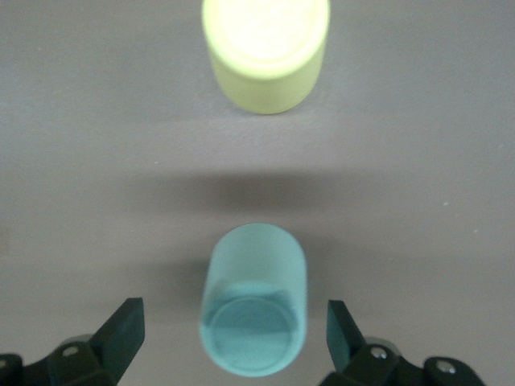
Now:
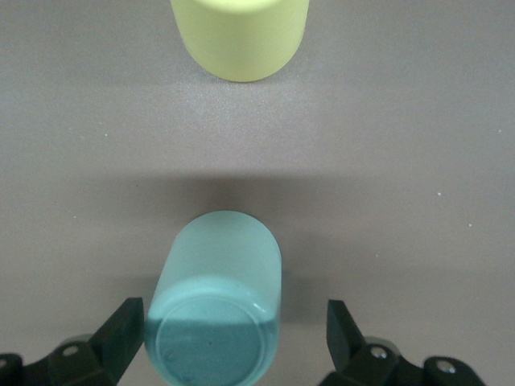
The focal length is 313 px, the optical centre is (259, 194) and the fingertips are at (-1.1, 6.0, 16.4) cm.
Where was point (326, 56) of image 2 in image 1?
[339, 89]
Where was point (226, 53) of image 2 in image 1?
[256, 99]
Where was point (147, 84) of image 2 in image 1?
[189, 119]
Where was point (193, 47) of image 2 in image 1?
[227, 91]
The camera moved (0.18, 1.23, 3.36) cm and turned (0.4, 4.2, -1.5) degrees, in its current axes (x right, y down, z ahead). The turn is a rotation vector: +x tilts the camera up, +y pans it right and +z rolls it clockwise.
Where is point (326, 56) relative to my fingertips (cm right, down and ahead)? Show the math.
Same point in image 1: (339, 89)
Lens distortion: small
Corrected for the turn = (339, 89) rotated by (-0.4, -4.2, 1.5) degrees = (317, 95)
Disparity in y = 95 - 56 = 39 px
Pixels from centre = 95 - 194 = -99 px
Depth = (focal length × move down - pixels from centre × move ahead) / disparity = (313 × 1.23 - (-99) × 3.36) / 39 = (384.99 - (-332.64)) / 39 = 717.63 / 39 = 18.4 cm
Right of the camera = (x - centre x) × depth / focal length = (326 - 259) × 18.4 / 313 = 3.9 cm
Down from the camera = (y - centre y) × depth / focal length = (56 - 194) × 18.4 / 313 = -8.1 cm
From the fingertips = (right, down, depth) - fingertips = (3.9, -8.1, 18.4) - (-1.1, 6.0, 16.4) = (5.0, -14.1, 2.0) cm
Between the fingers? no
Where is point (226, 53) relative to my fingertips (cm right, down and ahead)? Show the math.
Same point in image 1: (256, 99)
Lens distortion: small
Corrected for the turn = (256, 99) rotated by (-0.4, -4.2, 1.5) degrees = (235, 101)
Disparity in y = 101 - 53 = 48 px
Pixels from centre = 101 - 194 = -93 px
Depth = (focal length × move down - pixels from centre × move ahead) / disparity = (313 × 1.23 - (-93) × 3.36) / 48 = (384.99 - (-312.48)) / 48 = 697.47 / 48 = 14.5 cm
Right of the camera = (x - centre x) × depth / focal length = (226 - 259) × 14.5 / 313 = -1.5 cm
Down from the camera = (y - centre y) × depth / focal length = (53 - 194) × 14.5 / 313 = -6.5 cm
From the fingertips = (right, down, depth) - fingertips = (-1.5, -6.5, 14.5) - (-1.1, 6.0, 16.4) = (-0.4, -12.5, -1.9) cm
Between the fingers? no
